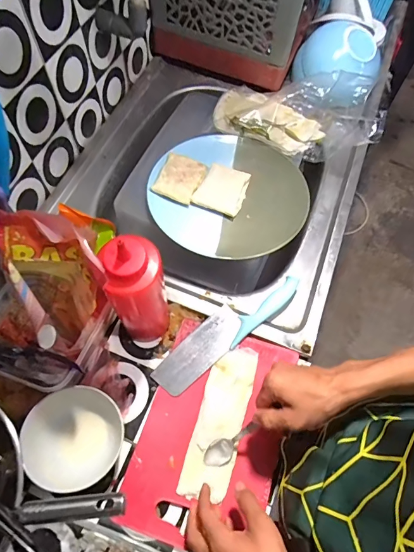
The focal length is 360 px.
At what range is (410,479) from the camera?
29.9cm

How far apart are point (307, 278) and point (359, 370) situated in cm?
24.0

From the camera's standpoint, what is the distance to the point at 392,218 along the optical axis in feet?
5.469

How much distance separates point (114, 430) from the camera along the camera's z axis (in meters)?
0.475

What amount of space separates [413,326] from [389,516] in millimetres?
1293

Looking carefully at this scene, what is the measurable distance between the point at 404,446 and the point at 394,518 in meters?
0.057

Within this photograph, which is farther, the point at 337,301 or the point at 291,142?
the point at 337,301

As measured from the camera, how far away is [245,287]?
666mm

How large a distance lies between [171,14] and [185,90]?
0.132m

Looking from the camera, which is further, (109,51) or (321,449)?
(109,51)

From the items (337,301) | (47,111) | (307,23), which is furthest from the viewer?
(337,301)

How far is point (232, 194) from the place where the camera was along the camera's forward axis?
0.607 m

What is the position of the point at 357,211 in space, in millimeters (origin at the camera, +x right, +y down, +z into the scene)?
(673, -288, 1631)

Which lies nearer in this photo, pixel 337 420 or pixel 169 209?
pixel 337 420

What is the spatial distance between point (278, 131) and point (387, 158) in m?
1.391

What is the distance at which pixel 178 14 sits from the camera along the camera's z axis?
67.5cm

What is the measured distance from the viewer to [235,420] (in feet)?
1.652

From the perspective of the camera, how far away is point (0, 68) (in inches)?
17.69

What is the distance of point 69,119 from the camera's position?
60.7 centimetres

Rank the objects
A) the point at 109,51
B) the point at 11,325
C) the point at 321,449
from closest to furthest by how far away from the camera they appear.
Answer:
1. the point at 321,449
2. the point at 11,325
3. the point at 109,51

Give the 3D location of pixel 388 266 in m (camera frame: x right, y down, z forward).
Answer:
(0.776, -0.042, 1.558)

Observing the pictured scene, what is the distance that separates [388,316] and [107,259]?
136.9 centimetres

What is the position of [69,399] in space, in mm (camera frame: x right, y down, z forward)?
(-186, 166, 491)
